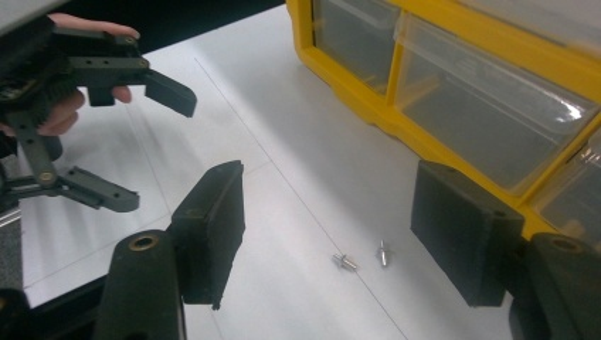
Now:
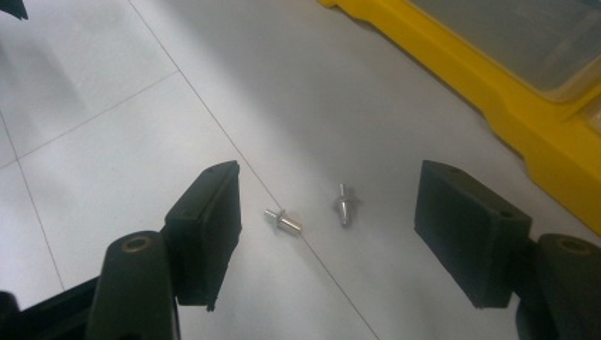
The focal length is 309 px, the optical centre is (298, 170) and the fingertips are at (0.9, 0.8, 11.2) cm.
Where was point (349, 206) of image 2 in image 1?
[386, 254]
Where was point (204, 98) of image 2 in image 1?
[289, 180]
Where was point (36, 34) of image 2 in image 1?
[177, 130]
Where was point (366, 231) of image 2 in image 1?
[398, 270]
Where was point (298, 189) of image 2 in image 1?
[353, 242]
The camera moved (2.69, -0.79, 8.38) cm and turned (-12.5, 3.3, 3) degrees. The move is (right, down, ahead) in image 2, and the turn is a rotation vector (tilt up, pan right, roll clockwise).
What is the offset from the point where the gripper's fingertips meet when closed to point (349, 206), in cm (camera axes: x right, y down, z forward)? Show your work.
Match in image 1: (386, 254)
Lens distortion: small
Corrected for the turn = (386, 254) rotated by (12.5, -3.3, -3) degrees = (367, 180)
Parallax in y = 180 - 206 = -26 px
Pixels from centre = 180 - 170 = 10 px
Depth = (focal length * move down - pixels from centre * move ahead) / parallax = (309 * (-0.79) - 10 * 8.38) / (-26) = (-244.11 - 83.8) / (-26) = -327.91 / (-26) = 12.6 cm
Right of the camera = (x - centre x) * depth / focal length = (349 - 298) * 12.6 / 309 = 2.1 cm
Down from the camera = (y - centre y) * depth / focal length = (206 - 170) * 12.6 / 309 = 1.5 cm
From the fingertips = (right, down, depth) - fingertips = (2.1, 1.5, 12.6) - (0.9, 0.8, 11.2) = (1.2, 0.7, 1.4) cm
Would the fingertips close on that exact spot? maybe
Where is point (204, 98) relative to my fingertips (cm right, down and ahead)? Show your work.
Match in image 1: (289, 180)
Lens distortion: small
Corrected for the turn = (289, 180) rotated by (12.5, -3.3, -3) degrees = (270, 113)
Parallax in x = 270 - 204 = 66 px
Pixels from centre = 270 - 298 = -28 px
Depth = (focal length * move right - pixels from centre * move ahead) / parallax = (309 * 2.69 - (-28) * 8.38) / 66 = (831.21 - (-234.64)) / 66 = 1065.85 / 66 = 16.1 cm
Right of the camera = (x - centre x) * depth / focal length = (204 - 298) * 16.1 / 309 = -4.9 cm
Down from the camera = (y - centre y) * depth / focal length = (98 - 170) * 16.1 / 309 = -3.8 cm
From the fingertips = (right, down, depth) - fingertips = (-4.9, -3.8, 16.1) - (0.9, 0.8, 11.2) = (-5.8, -4.6, 4.9) cm
Would the fingertips close on that exact spot? no
